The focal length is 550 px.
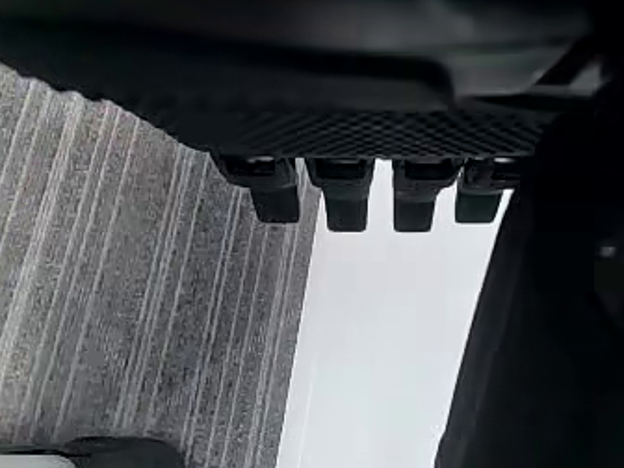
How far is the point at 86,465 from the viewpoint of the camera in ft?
1.769

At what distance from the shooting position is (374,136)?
7.7 centimetres

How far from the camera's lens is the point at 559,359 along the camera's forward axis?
0.165ft

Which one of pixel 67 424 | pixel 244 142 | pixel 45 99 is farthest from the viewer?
pixel 45 99

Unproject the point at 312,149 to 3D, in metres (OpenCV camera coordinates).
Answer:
(0.000, -0.013, 0.087)

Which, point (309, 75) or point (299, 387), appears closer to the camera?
point (309, 75)

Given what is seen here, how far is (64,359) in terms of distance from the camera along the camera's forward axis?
1.965 feet

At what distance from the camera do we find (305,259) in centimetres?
70.0

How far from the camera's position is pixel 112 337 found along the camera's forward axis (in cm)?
61.7

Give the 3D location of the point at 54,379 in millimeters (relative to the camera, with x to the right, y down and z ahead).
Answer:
(-259, 150, 591)

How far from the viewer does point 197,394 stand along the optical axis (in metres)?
0.623

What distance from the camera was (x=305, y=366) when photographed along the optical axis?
0.599 m

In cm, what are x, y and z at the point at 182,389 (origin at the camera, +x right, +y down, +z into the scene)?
(-14.1, 17.2, 62.1)

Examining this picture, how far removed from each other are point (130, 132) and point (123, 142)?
0.047ft

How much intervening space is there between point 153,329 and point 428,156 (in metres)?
0.590

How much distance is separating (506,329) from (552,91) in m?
0.025

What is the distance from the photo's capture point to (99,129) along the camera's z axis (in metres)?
0.674

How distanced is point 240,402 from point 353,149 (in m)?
0.591

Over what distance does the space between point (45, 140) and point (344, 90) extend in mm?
665

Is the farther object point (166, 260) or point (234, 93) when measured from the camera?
point (166, 260)

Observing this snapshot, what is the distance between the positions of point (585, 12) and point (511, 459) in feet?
0.146

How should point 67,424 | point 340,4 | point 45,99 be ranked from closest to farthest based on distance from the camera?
point 340,4 < point 67,424 < point 45,99

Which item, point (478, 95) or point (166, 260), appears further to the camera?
point (166, 260)
